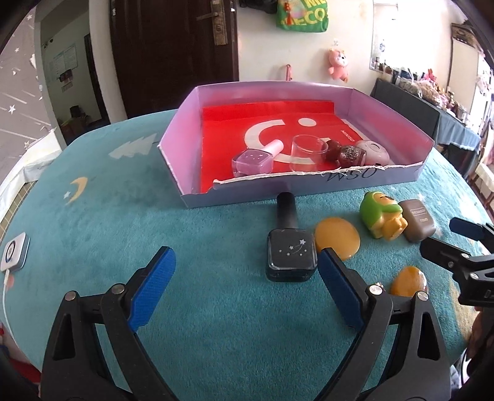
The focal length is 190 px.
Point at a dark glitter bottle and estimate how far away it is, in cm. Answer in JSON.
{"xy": [352, 154], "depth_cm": 19.2}
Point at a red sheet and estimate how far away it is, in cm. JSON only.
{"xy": [247, 123], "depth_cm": 29.9}
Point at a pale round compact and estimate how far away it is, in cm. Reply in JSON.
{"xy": [375, 151], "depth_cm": 19.7}
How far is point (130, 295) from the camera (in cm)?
6.2
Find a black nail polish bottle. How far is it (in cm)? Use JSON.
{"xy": [292, 258], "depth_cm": 11.6}
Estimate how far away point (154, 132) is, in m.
0.311
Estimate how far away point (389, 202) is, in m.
0.126
